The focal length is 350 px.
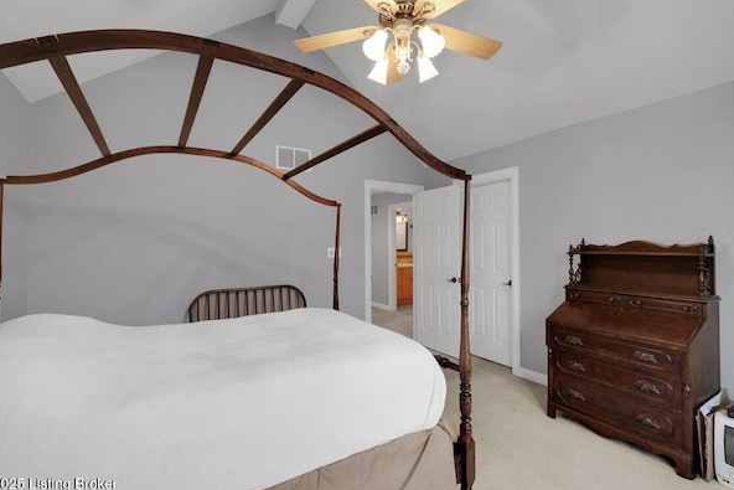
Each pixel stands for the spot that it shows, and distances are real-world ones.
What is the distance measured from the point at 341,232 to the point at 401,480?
273cm

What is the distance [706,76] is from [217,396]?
336cm

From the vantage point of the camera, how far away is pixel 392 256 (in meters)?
6.80

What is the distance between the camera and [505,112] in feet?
10.8

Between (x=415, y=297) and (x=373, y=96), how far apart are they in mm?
2568

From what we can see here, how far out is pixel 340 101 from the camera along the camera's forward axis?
3.99m

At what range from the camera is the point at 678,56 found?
2.21 m

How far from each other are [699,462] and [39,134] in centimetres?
486

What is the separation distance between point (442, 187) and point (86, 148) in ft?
11.6

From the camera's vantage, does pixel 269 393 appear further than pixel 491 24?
No

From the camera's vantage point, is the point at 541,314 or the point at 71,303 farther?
the point at 541,314

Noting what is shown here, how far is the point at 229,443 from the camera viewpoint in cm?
115

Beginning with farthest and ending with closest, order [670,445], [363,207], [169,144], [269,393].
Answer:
[363,207] > [169,144] > [670,445] > [269,393]

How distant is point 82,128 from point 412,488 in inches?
133

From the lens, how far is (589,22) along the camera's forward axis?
227cm

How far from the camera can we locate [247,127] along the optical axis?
3.45 meters

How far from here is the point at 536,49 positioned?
261 cm

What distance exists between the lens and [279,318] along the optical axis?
2343 millimetres

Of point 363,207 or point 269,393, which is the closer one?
point 269,393

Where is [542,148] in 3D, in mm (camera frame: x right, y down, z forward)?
(1684, -927, 3283)

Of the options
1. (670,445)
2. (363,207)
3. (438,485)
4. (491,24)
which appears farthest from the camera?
(363,207)

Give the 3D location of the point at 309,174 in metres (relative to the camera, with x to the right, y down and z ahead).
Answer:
(-0.62, -0.76, 3.74)

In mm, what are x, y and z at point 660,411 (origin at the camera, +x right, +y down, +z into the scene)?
(1785, 1011, 2079)
